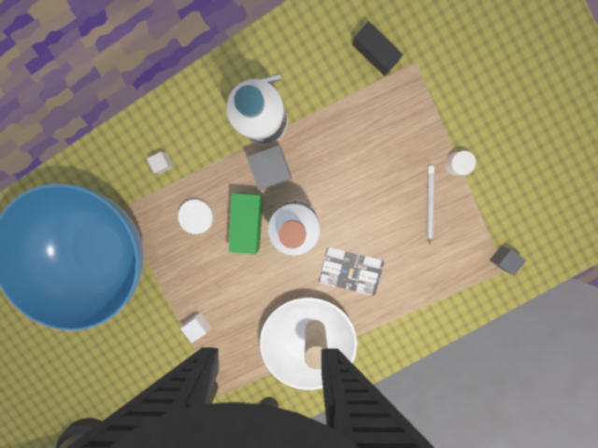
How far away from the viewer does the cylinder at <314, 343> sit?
Its depth is about 43.1 cm.

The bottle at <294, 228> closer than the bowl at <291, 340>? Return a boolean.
true

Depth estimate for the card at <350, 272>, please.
About 49.8 cm.

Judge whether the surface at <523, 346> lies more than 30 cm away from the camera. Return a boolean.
true

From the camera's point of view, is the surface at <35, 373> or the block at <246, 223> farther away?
That would be the surface at <35, 373>.

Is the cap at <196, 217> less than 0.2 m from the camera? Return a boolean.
false

